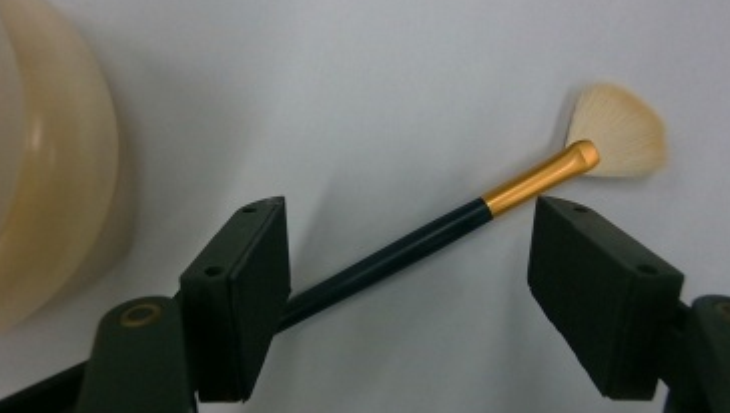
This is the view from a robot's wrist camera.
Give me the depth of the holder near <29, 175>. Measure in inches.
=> 3.6 inches or so.
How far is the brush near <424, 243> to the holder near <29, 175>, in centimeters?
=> It's about 9.4 centimeters.
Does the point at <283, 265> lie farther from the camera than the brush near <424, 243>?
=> No
